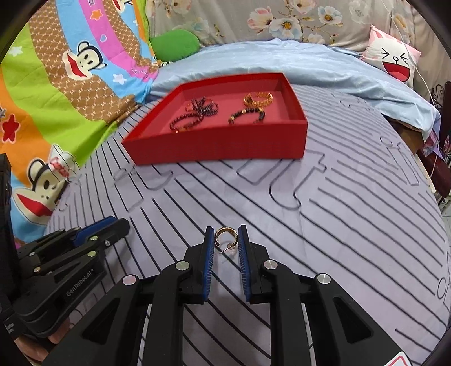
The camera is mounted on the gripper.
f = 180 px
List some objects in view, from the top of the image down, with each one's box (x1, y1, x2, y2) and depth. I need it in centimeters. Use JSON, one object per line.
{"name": "red box", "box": [122, 73, 308, 165], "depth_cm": 16.8}
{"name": "black beaded bracelet", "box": [185, 97, 218, 117], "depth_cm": 30.2}
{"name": "black beaded bracelet", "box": [228, 107, 265, 124], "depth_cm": 27.4}
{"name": "black beaded bracelet", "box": [169, 112, 204, 133], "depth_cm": 29.7}

